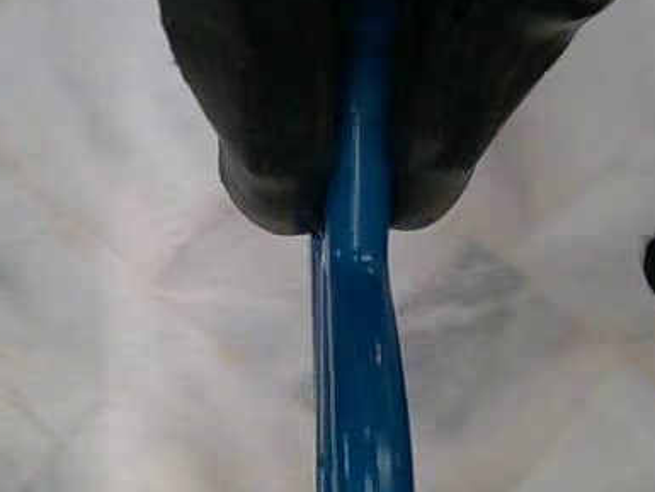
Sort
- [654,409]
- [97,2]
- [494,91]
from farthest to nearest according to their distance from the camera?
[654,409] → [97,2] → [494,91]

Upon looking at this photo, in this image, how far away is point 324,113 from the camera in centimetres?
6.9

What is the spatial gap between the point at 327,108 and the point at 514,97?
19 mm

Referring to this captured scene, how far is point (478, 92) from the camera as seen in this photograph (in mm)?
67

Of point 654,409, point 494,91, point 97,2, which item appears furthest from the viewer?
point 654,409

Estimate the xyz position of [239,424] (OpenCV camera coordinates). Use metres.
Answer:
(-0.091, 0.184, 0.691)

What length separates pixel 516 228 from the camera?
0.67 m

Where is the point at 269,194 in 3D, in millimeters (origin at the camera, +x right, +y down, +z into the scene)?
(-7, -6, 81)

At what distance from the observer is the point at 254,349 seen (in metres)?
0.67

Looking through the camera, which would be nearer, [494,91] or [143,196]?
[494,91]

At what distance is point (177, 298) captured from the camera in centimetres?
65.8

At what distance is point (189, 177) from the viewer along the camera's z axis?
634 mm

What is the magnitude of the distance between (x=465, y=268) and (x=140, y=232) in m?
0.32

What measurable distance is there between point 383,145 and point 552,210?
2.079ft

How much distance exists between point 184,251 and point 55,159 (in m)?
0.14

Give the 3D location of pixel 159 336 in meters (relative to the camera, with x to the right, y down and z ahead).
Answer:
(-0.166, 0.089, 0.665)

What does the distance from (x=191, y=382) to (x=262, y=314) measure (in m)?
0.10

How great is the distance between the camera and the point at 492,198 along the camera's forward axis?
2.158 feet

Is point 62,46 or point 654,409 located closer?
point 62,46

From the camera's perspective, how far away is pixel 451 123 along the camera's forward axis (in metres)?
0.07

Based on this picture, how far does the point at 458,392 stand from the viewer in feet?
2.30

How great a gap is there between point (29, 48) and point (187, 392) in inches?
13.87
